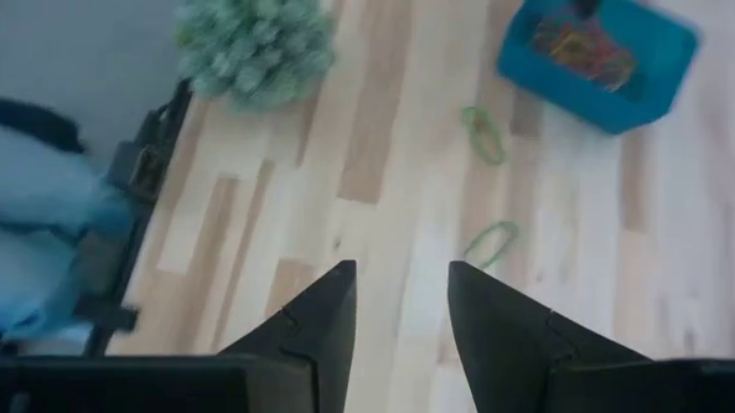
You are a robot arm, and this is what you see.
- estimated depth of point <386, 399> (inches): 15
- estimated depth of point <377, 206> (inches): 17
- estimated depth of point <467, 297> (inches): 4
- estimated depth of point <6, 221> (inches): 15
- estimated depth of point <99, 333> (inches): 15
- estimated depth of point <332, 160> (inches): 17
